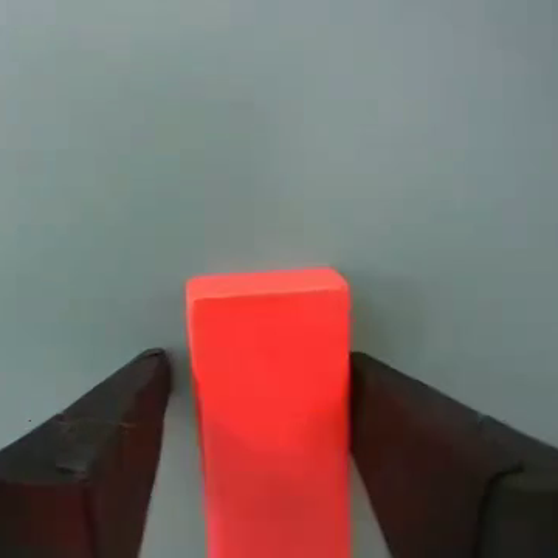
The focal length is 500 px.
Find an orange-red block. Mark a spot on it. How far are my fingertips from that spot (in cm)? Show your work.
Where the fingertips would meet: pixel (255, 371), depth ~ 11.0 cm
Orange-red block: pixel (268, 318), depth ~ 8.6 cm
Ahead = object depth - fingertip depth = 8.6 - 11.0 = -2.4 cm
Right of the fingertips ~ 0.0 cm
Down from the fingertips ~ -1.3 cm
Total distance = sqrt(ahead**2 + right**2 + down**2) = sqrt((-2.4)**2 + 0.0**2 + (-1.3)**2) = 2.7 cm
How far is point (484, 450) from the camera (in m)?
0.063
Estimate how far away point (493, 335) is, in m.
0.111
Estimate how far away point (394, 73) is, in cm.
9.6
